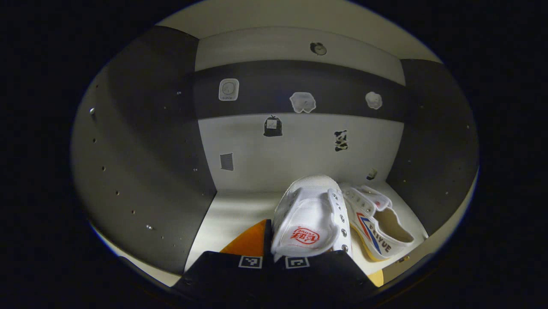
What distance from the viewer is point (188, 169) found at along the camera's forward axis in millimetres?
203

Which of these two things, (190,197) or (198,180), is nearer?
(190,197)

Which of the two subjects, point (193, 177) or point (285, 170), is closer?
point (193, 177)

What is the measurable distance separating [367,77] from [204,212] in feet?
1.508

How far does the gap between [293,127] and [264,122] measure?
5.1cm

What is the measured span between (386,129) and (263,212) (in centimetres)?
34.3

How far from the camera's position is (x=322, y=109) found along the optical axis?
0.219m

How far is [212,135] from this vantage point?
0.247m

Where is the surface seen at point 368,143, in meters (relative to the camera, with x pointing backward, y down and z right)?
(-0.246, -0.030, 0.208)

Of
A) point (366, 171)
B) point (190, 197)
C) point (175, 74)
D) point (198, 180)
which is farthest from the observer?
point (366, 171)

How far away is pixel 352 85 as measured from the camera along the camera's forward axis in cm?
19.1

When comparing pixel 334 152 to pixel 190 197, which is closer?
pixel 190 197

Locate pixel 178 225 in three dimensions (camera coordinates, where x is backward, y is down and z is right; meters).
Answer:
(-0.145, 0.120, -0.145)

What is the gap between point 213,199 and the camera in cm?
29.3

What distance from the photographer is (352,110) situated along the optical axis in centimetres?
21.6

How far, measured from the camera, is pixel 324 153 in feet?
0.859

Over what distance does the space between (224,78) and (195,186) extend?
22.9cm

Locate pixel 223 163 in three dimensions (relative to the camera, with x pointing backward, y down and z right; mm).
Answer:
(-278, 20, -107)

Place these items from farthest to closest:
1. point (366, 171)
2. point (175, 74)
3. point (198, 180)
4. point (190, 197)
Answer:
point (366, 171) > point (198, 180) > point (190, 197) > point (175, 74)

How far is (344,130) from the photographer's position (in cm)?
23.7

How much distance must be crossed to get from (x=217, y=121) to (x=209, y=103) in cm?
4.2

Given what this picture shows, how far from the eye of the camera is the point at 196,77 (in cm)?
18.8

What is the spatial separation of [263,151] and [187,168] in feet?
0.481
